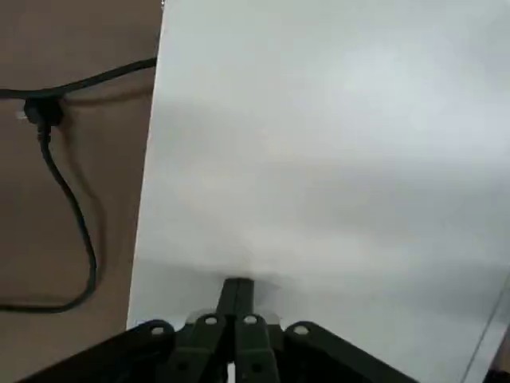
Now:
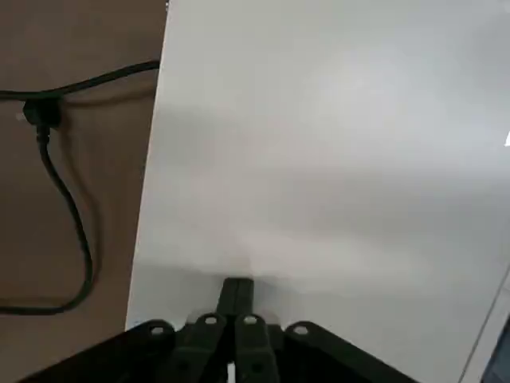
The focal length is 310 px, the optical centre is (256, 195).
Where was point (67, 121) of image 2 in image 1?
[68, 120]
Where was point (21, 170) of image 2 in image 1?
[23, 169]
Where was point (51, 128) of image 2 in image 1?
[52, 127]
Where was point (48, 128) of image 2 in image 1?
[49, 126]
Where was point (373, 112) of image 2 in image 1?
[377, 107]
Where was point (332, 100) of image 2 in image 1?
[337, 97]
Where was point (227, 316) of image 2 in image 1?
on the gripper
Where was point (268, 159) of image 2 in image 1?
[275, 155]
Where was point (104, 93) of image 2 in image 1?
[105, 91]
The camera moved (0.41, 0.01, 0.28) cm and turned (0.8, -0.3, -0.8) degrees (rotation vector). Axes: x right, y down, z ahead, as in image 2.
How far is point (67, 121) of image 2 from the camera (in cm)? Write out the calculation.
Same point in image 1: (68, 120)
Lens distortion: small
Corrected for the turn = (68, 120) rotated by (-0.8, 0.3, 0.8) degrees = (72, 122)
Shift in x = 72 - 67 = 5 px, too small to triangulate
Depth: about 33.7 cm
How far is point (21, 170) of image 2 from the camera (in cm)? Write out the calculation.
Same point in image 1: (23, 169)
Lens distortion: small
Corrected for the turn = (23, 169) rotated by (-0.8, 0.3, 0.8) degrees = (26, 170)
Shift in x = 26 - 21 = 5 px, too small to triangulate
Depth: about 34.9 cm
